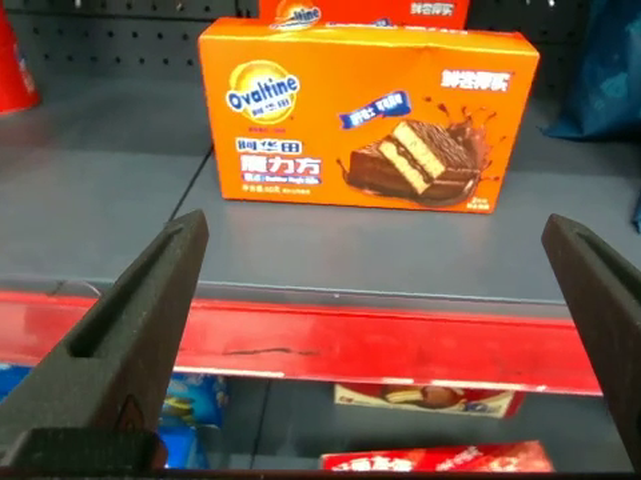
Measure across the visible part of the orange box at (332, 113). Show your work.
Physical size ≈ 16.5 cm
Edges: (209, 107), (518, 123)
Apparent size = √((518 − 209)² + (123 − 107)²) = 309 px
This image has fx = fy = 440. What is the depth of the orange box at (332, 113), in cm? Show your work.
Distance = focal length × physical size ÷ apparent size = 440 × 16.5 ÷ 309 = 23.5 cm
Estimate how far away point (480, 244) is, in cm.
25.2
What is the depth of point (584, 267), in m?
0.103
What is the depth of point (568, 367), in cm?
22.5
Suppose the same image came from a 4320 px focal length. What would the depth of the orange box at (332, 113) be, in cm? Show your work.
Distance = focal length × physical size ÷ apparent size = 4320 × 16.5 ÷ 309 = 230.7 cm
